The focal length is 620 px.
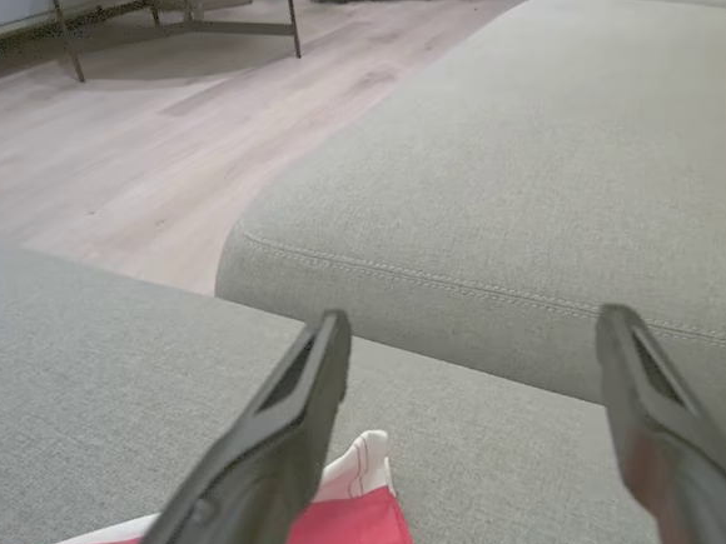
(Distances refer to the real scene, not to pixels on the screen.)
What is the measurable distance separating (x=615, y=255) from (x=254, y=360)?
29.0 cm

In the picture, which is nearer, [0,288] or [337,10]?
[0,288]

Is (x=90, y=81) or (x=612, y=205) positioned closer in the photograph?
(x=612, y=205)

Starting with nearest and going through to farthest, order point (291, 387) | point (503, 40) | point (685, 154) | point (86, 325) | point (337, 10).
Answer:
point (291, 387)
point (86, 325)
point (685, 154)
point (503, 40)
point (337, 10)

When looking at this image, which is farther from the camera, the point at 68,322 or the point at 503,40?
the point at 503,40

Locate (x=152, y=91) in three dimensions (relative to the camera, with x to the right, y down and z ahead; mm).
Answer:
(-656, -570, 2086)

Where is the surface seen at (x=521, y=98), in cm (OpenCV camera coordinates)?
(19.5, -21.5, 74.4)

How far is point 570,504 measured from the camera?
10.64 inches

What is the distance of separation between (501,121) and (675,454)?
0.653 metres

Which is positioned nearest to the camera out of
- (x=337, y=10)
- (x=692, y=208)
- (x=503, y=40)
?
(x=692, y=208)

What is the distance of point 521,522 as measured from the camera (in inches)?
10.45

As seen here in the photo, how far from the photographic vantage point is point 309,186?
0.627 metres

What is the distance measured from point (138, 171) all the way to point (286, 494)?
5.235 feet

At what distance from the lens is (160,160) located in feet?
5.328

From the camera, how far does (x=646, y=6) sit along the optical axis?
1188 millimetres

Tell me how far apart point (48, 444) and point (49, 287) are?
184 millimetres

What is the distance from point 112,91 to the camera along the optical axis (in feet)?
6.918

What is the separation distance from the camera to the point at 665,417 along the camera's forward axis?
0.077 meters

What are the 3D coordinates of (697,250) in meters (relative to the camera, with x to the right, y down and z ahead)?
(0.274, -0.018, 0.471)

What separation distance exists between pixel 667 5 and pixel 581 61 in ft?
1.703

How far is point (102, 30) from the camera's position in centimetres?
283.9

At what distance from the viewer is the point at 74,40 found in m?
2.738

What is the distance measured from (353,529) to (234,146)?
1502 millimetres
